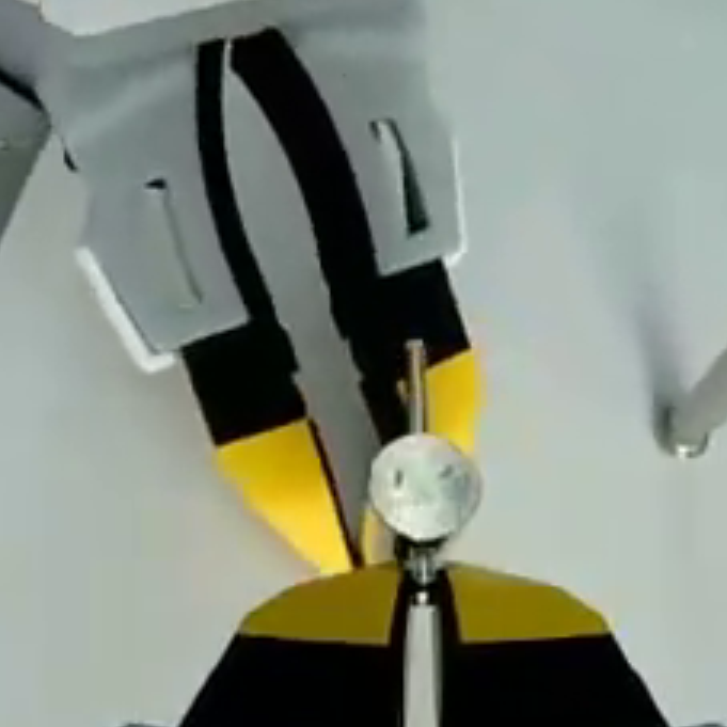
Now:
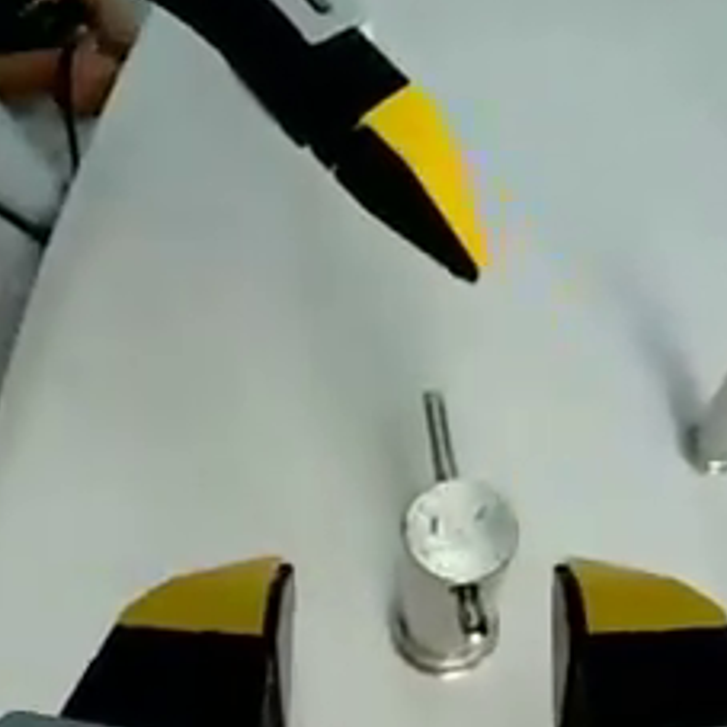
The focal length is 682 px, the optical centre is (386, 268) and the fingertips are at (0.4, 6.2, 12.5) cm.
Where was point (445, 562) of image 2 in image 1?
[405, 517]
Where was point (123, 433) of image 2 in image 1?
[107, 324]
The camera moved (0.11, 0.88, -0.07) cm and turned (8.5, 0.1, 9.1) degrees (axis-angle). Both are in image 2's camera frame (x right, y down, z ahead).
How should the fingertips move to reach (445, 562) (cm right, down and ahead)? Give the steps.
In image 1: (405, 517)
Lens distortion: too large to triangulate
Depth ~ 10.1 cm
Right of the camera ~ 0.9 cm
Down from the camera ~ 4.7 cm
From the fingertips = (right, down, depth) - fingertips = (0.9, 4.7, 10.1) - (0.4, 6.2, 12.5) = (0.5, -1.5, -2.4) cm
Between the fingers? maybe
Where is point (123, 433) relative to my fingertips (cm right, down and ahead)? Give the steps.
In image 1: (107, 324)
Lens distortion: too large to triangulate
Depth ~ 19.3 cm
Right of the camera ~ -8.0 cm
Down from the camera ~ 5.0 cm
From the fingertips = (right, down, depth) - fingertips = (-8.0, 5.0, 19.3) - (0.4, 6.2, 12.5) = (-8.4, -1.2, 6.8) cm
Between the fingers? no
